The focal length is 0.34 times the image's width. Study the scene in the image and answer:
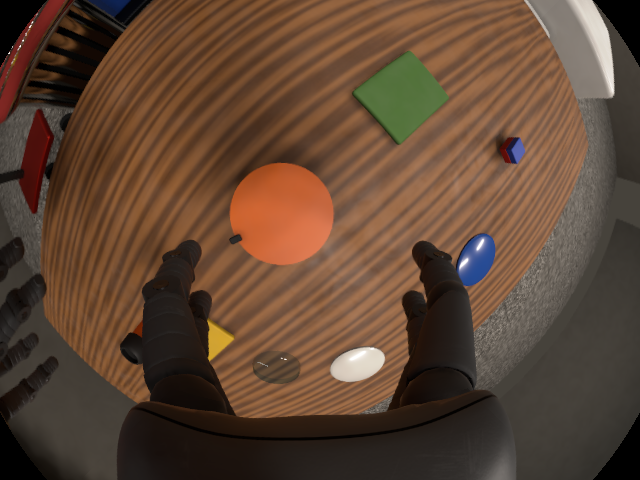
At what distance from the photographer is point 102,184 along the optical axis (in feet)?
0.711

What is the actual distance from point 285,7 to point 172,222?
0.339 m

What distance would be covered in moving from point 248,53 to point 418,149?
0.843ft

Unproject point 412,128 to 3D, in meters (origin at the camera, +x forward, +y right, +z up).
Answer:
(0.238, 0.118, 0.143)

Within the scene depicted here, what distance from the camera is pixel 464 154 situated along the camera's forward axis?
264mm

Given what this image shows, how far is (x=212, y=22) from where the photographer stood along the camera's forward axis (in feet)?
0.545

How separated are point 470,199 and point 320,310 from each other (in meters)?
0.297

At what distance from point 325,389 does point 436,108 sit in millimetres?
548

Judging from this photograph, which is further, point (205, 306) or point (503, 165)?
point (503, 165)

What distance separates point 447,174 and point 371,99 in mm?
153

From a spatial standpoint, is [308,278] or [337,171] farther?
[308,278]

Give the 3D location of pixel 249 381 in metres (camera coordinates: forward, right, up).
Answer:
(0.369, -0.145, -0.291)

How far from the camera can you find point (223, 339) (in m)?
0.314

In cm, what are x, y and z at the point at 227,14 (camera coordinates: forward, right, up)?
(16.5, -12.7, 30.9)

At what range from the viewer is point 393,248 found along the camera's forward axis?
0.986 ft

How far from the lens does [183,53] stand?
0.583 feet

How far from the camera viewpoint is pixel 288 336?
0.334 m

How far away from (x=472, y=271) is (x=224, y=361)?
488 millimetres

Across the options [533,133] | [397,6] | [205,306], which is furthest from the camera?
[533,133]

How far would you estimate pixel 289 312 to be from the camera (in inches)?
12.51

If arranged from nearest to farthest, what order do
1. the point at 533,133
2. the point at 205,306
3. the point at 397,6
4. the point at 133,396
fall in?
1. the point at 205,306
2. the point at 397,6
3. the point at 533,133
4. the point at 133,396

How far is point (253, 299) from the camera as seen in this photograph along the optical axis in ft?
0.999

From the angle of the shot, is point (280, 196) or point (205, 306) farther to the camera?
point (280, 196)
